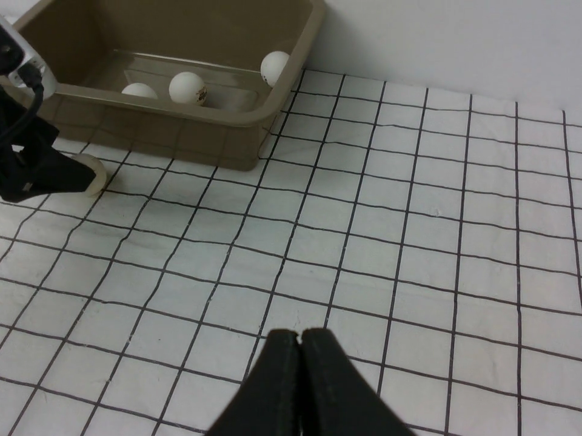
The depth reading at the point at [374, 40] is 610 millimeters.
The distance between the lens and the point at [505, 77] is 593 millimeters.
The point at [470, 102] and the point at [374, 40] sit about 125 millimeters from each other.
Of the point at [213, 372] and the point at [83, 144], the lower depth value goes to the point at [213, 372].
